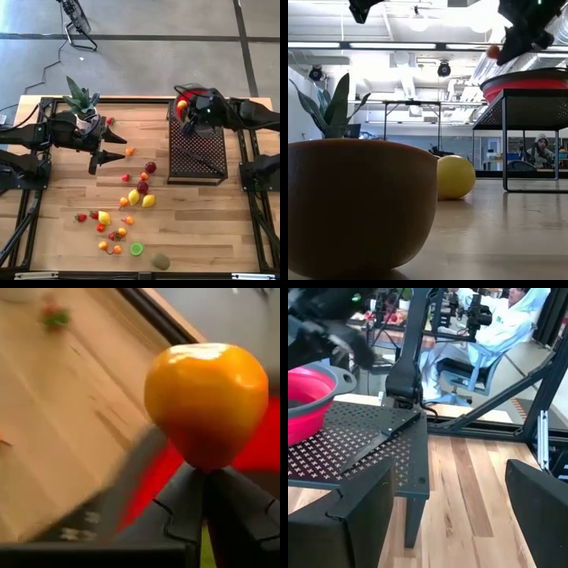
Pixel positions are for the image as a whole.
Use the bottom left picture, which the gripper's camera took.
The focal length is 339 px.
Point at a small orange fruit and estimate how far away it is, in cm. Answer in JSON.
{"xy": [206, 402], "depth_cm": 7.8}
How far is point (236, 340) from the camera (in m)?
1.597
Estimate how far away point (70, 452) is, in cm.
36.3
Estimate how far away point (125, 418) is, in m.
0.391
